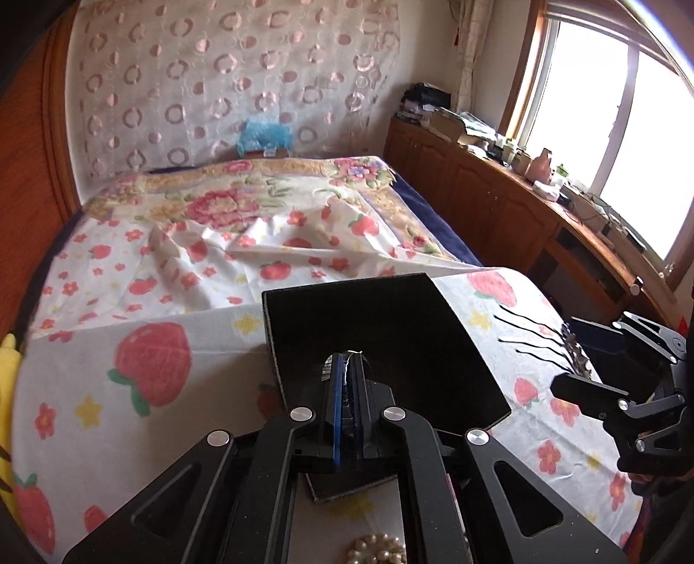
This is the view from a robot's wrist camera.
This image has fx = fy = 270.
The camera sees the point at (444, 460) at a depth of 0.063 metres.
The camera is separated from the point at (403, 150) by 1.786 metres.
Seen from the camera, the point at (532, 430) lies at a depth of 0.179 metres.
